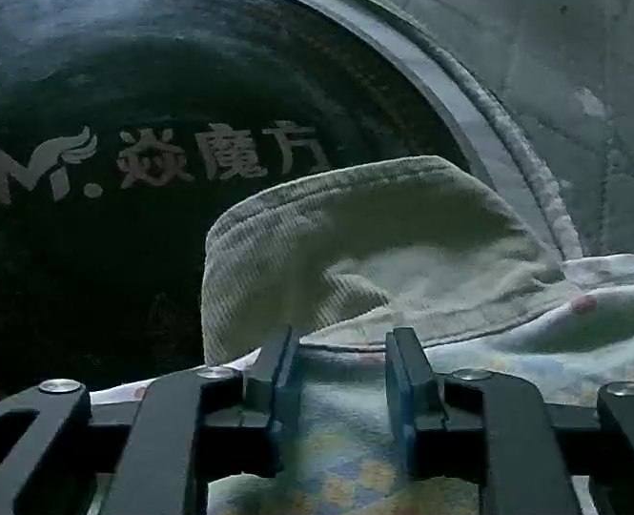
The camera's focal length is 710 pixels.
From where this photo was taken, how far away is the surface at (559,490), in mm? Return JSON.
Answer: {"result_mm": 72}
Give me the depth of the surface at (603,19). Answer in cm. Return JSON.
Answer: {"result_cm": 39.2}
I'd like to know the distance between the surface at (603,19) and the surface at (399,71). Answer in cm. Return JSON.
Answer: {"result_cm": 18.6}
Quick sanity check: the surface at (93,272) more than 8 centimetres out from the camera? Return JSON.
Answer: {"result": true}
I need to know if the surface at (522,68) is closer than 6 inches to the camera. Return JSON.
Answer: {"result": false}
